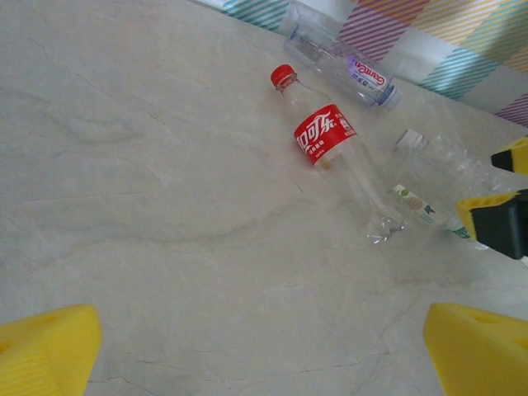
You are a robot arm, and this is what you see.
What left-right shift would put the TCP in line with the purple label at (366, 74)?
Options: left 5.7 in | right 5.7 in
right 5.7 in
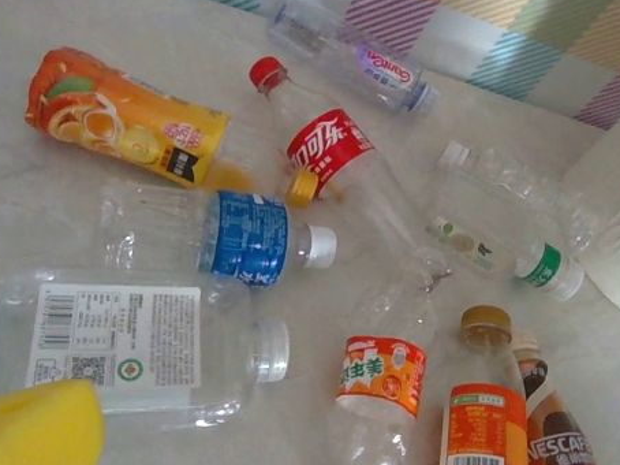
What left-right shift would put the TCP in line with the blue-labelled bottle at (228, 238)?
Options: left 3.4 in | right 3.4 in
left 3.4 in
